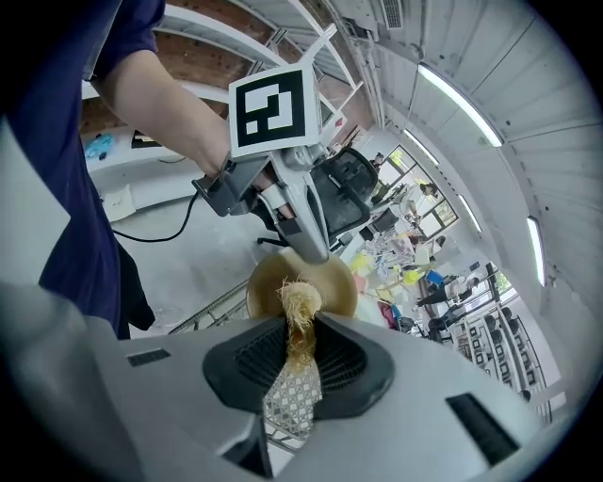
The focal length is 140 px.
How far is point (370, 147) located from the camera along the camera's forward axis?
3805mm

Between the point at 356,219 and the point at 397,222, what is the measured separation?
1948 mm

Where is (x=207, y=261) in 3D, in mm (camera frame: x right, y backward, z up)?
(-730, -968, -170)

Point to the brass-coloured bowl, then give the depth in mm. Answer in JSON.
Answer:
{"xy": [334, 281], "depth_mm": 164}

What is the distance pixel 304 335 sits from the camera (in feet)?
0.29

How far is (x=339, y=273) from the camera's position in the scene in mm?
162

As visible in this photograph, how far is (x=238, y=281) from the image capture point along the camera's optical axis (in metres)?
1.04

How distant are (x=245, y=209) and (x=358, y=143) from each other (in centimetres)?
442.5

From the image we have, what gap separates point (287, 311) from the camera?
0.314ft

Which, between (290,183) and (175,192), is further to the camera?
(175,192)

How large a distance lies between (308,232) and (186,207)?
143.3 cm

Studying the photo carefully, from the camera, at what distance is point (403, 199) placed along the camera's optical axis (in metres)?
1.97

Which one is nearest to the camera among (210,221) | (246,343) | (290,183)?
(246,343)

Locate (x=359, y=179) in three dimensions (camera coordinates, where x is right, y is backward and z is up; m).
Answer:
(0.294, -0.685, 0.313)

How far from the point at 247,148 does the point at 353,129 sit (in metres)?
4.39

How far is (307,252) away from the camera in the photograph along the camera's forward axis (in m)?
0.15

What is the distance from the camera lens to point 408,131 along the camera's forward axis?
2.33m
